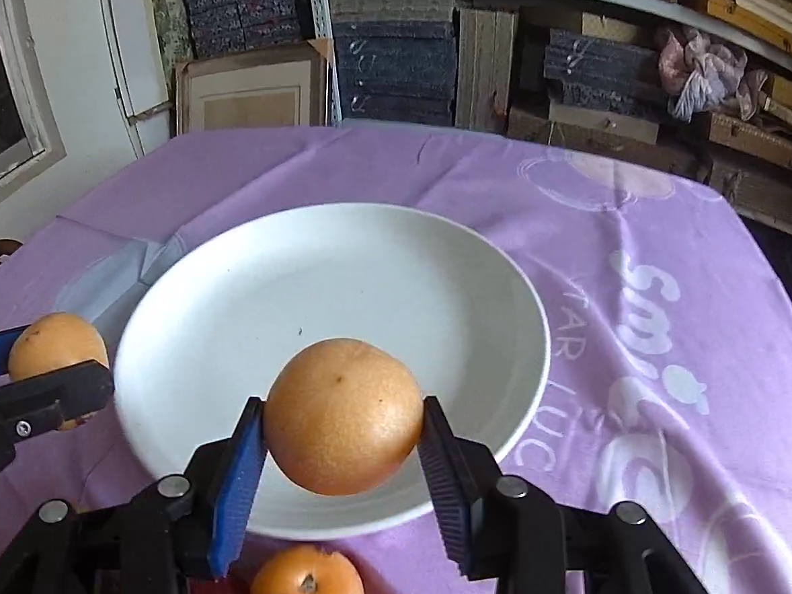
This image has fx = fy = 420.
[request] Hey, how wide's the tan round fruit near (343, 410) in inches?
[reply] 1.6in
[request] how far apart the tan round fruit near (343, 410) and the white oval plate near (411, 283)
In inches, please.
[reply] 8.0in
